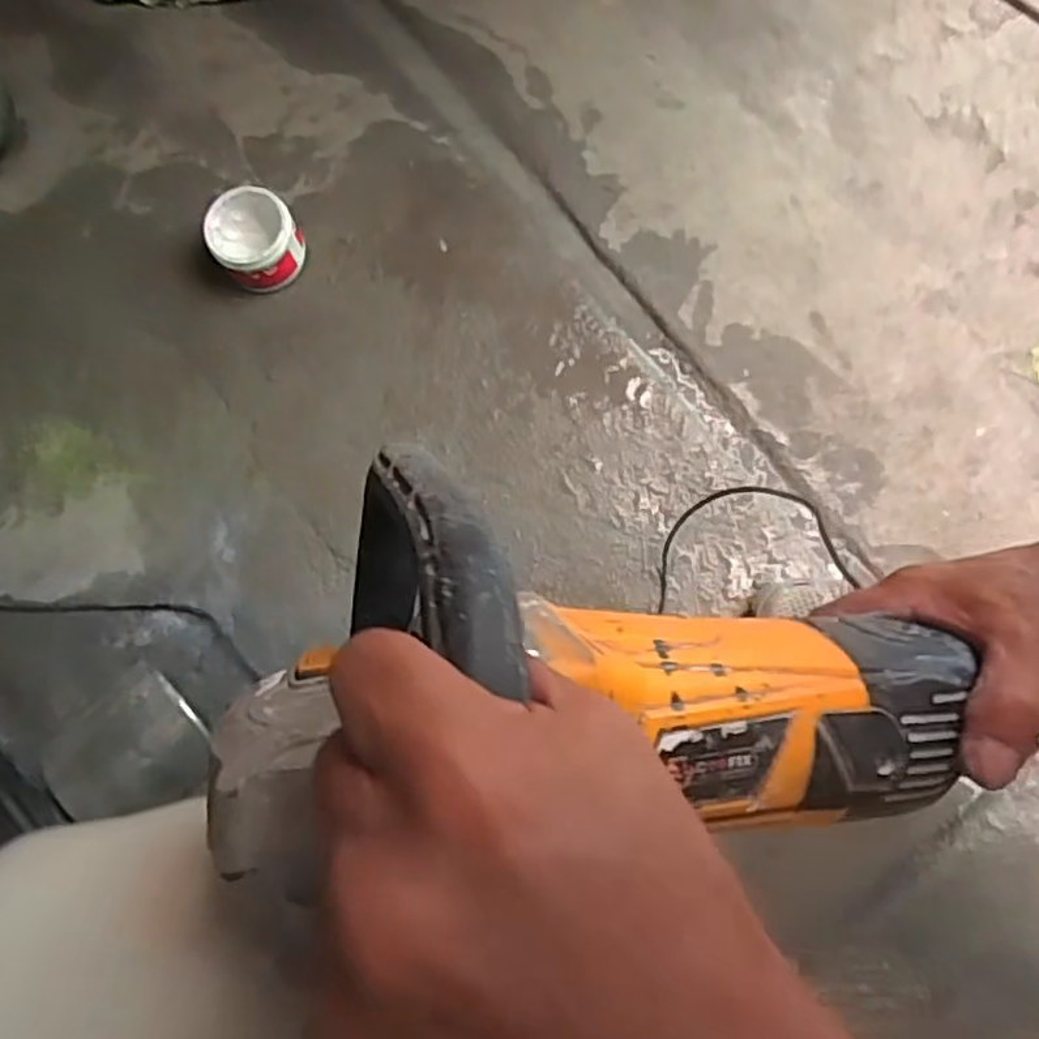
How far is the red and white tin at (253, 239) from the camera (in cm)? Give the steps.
Edge pixels: (215, 198), (296, 279)
Physical span ≈ 15.0 cm
Span in the image = √((296 - 215)² + (279 - 198)²) = 115 px
Focal length ≈ 830 px
Distance from the camera = focal length · physical span / span in the image = 830 · 15.0 / 115 = 108.3 cm
